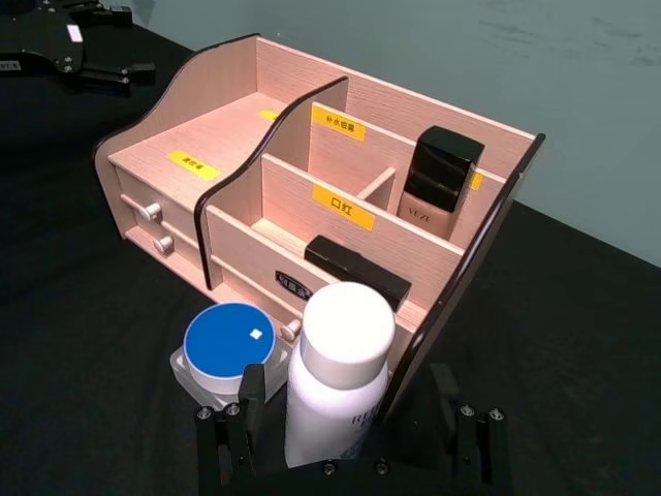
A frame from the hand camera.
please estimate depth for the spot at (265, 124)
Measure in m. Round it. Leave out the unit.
0.37
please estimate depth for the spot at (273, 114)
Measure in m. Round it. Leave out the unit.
0.39
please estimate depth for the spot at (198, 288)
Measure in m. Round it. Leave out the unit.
0.33
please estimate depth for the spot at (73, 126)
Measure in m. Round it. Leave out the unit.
0.50
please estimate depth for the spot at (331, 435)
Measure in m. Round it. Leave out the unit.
0.18
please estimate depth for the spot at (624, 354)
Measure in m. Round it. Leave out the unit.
0.32
